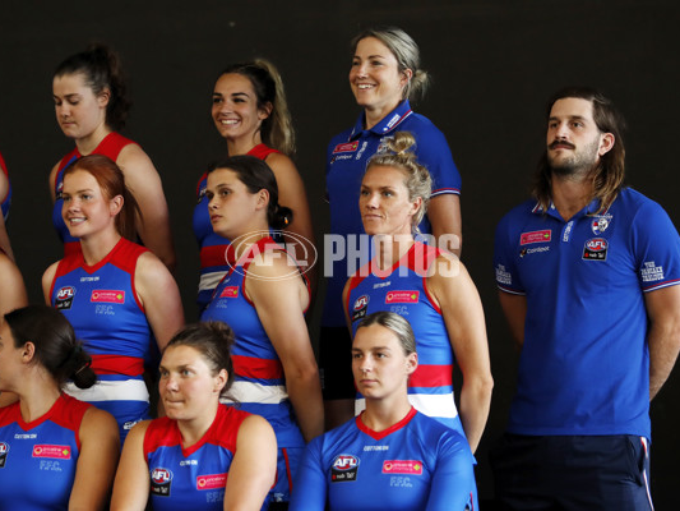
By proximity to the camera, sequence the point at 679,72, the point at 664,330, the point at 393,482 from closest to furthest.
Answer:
the point at 393,482 < the point at 664,330 < the point at 679,72

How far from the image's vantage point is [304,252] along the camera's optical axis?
6.55 m

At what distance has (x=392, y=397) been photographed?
16.9 feet

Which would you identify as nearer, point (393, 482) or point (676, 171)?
point (393, 482)

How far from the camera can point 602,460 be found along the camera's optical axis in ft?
18.9

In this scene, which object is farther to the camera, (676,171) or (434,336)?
(676,171)

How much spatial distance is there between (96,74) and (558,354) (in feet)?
6.51

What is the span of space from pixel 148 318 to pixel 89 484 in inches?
26.8

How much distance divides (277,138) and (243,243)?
134cm

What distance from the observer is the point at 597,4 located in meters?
10.1

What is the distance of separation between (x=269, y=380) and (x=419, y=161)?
3.36ft

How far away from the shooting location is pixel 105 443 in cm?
554

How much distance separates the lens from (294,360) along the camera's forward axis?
5657 millimetres

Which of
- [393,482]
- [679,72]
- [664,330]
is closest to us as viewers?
[393,482]

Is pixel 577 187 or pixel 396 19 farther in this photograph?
pixel 396 19

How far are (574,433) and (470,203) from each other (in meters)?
4.63

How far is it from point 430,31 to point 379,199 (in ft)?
16.1

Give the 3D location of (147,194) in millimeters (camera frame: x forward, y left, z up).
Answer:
(6822, 638, 201)

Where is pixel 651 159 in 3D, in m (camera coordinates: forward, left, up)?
(9.99, -1.51, 0.47)

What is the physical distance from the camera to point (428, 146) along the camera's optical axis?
6472mm

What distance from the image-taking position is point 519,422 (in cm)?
606

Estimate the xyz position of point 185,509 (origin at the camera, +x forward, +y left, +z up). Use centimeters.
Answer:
(518, 39, -64)

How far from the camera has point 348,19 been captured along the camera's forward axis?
34.6 ft
